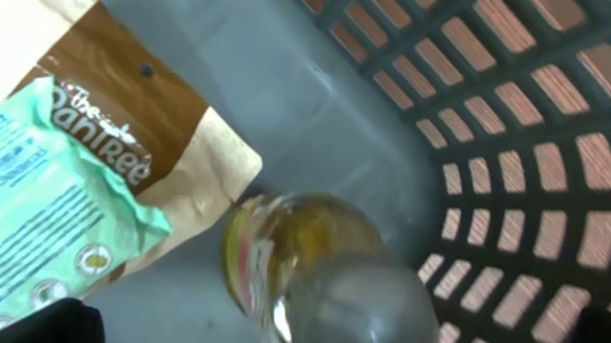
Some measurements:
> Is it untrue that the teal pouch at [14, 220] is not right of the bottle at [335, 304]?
No
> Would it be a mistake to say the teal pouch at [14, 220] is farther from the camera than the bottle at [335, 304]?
No
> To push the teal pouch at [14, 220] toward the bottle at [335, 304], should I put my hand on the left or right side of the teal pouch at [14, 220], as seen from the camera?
Left
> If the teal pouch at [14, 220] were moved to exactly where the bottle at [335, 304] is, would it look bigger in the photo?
Yes
